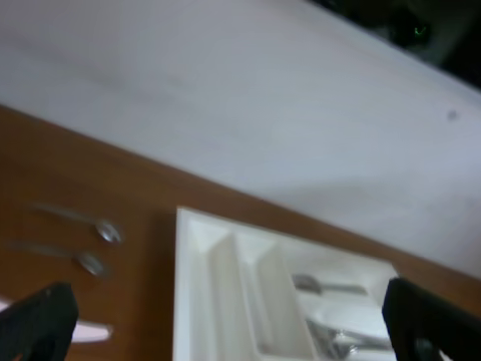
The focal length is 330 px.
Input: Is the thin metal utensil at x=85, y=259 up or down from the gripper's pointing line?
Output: Down
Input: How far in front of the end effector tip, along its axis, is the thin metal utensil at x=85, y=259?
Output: 0.257m
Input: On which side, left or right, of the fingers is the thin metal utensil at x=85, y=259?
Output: Left
